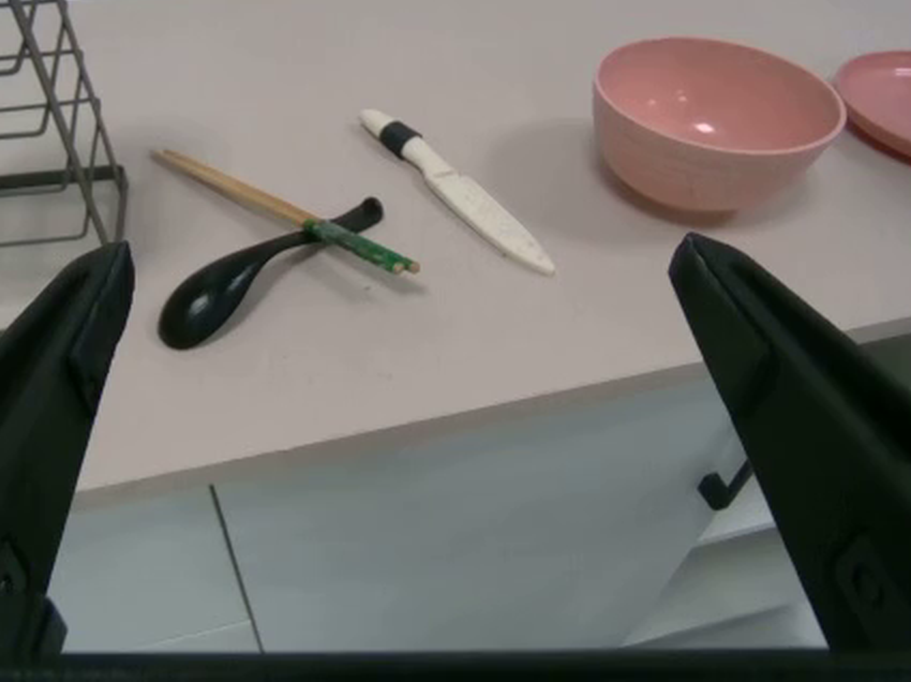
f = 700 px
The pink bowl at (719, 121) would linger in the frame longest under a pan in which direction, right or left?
right

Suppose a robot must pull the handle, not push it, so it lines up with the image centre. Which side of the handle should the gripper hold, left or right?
left

